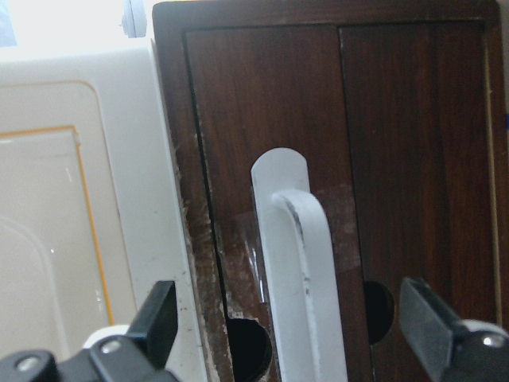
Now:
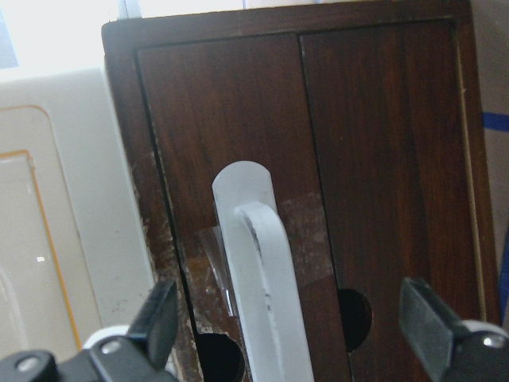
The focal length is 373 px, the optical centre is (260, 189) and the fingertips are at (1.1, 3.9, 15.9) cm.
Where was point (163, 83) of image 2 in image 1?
[209, 67]
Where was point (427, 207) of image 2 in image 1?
[451, 204]
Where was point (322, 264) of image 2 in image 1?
[350, 255]
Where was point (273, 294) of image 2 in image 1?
[313, 278]
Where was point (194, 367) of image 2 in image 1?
[224, 351]
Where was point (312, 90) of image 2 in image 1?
[349, 82]
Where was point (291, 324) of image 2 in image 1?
[328, 309]
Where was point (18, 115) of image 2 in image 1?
[66, 90]
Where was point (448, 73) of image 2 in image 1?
[476, 74]
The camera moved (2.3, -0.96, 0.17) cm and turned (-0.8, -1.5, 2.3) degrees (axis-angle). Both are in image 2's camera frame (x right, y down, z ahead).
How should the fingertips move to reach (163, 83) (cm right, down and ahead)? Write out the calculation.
In image 1: (209, 67)
Lens distortion: small
Without the rotation = (209, 67) rotated by (0.8, 1.5, -2.3) degrees = (214, 64)
Parallax in x = 214 - 163 = 51 px
Pixels from centre = 214 - 260 = -46 px
Depth = (focal length * move right - pixels from centre * move ahead) / parallax = (373 * 2.3 - (-46) * 0.17) / 51 = (857.9 - (-7.82)) / 51 = 865.72 / 51 = 17.0 cm
Right of the camera = (x - centre x) * depth / focal length = (163 - 260) * 17.0 / 373 = -4.4 cm
Down from the camera = (y - centre y) * depth / focal length = (83 - 189) * 17.0 / 373 = -4.8 cm
Offset = (right, down, depth) - fingertips = (-4.4, -4.8, 17.0) - (1.1, 3.9, 15.9) = (-5.5, -8.7, 1.1) cm
Between the fingers? no
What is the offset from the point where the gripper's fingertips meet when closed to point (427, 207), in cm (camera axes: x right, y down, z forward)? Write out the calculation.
In image 1: (451, 204)
Lens distortion: small
Without the rotation = (451, 204) rotated by (0.8, 1.5, -2.3) degrees = (464, 191)
Parallax in x = 464 - 427 = 37 px
Pixels from centre = 464 - 260 = 204 px
Depth = (focal length * move right - pixels from centre * move ahead) / parallax = (373 * 2.3 - 204 * 0.17) / 37 = (857.9 - 34.68) / 37 = 823.22 / 37 = 22.2 cm
Right of the camera = (x - centre x) * depth / focal length = (427 - 260) * 22.2 / 373 = 9.9 cm
Down from the camera = (y - centre y) * depth / focal length = (207 - 189) * 22.2 / 373 = 1.1 cm
Offset = (right, down, depth) - fingertips = (9.9, 1.1, 22.2) - (1.1, 3.9, 15.9) = (8.8, -2.8, 6.3) cm
Between the fingers? no
